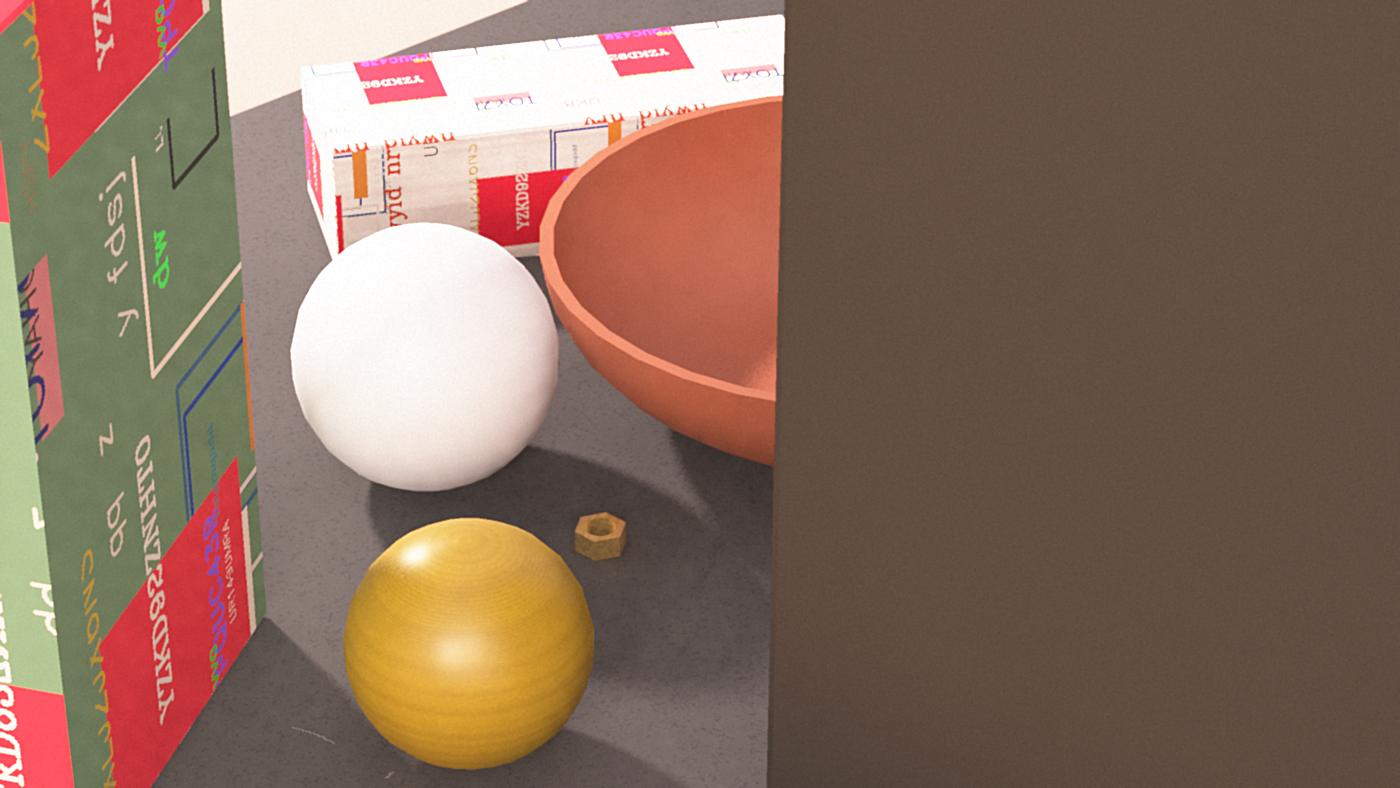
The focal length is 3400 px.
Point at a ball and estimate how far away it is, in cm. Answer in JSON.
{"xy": [468, 643], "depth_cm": 62.0}
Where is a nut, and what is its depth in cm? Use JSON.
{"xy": [600, 536], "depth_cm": 70.7}
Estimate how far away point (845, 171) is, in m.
0.48
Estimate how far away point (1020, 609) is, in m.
0.49
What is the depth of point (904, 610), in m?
0.51
